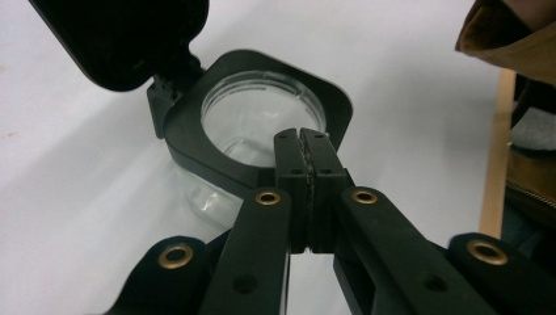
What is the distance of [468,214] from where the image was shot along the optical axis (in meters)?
0.21

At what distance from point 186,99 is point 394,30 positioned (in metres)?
0.30

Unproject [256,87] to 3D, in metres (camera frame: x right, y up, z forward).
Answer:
(-0.011, 0.037, 0.148)

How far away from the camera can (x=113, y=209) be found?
17.9 cm

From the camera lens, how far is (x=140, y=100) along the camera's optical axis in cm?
22.7

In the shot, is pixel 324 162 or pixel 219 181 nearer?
pixel 324 162

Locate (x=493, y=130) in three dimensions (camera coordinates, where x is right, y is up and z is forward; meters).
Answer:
(0.203, 0.026, 0.266)

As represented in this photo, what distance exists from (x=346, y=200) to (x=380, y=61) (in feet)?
0.88

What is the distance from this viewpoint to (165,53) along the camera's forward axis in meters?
0.13

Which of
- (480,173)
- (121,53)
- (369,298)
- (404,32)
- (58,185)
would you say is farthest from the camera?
(404,32)

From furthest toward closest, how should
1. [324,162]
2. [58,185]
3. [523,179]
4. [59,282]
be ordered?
[523,179], [58,185], [59,282], [324,162]

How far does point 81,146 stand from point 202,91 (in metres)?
0.12

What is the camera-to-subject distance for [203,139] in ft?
0.39

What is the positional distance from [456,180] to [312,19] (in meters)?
0.23

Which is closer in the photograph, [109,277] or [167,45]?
[167,45]

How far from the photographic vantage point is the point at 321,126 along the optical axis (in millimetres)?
139

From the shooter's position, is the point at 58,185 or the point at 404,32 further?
the point at 404,32

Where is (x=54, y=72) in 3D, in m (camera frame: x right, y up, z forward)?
(-0.182, 0.069, 0.230)

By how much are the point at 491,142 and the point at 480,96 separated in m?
0.06

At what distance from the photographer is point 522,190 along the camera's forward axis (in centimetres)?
26.4

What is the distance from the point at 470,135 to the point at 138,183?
0.28 meters

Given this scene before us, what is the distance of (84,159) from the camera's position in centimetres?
19.3

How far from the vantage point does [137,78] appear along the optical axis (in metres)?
0.12
